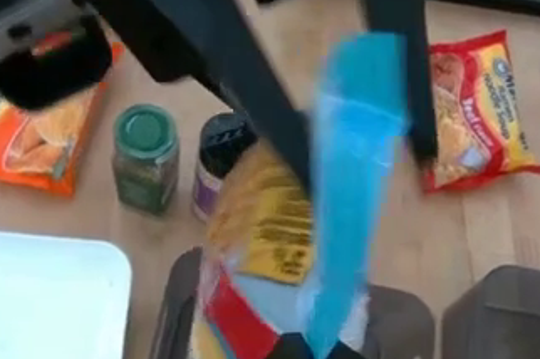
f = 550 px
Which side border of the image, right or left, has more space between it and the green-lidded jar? Right
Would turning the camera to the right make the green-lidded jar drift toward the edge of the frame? Yes
